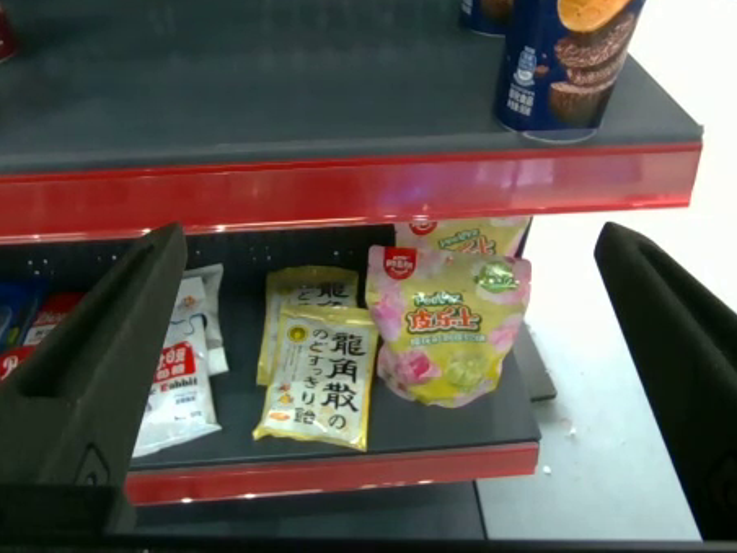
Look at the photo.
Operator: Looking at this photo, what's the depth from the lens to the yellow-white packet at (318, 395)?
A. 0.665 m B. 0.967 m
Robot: A. 0.665 m
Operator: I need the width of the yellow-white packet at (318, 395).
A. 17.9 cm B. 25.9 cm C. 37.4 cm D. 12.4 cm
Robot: D. 12.4 cm
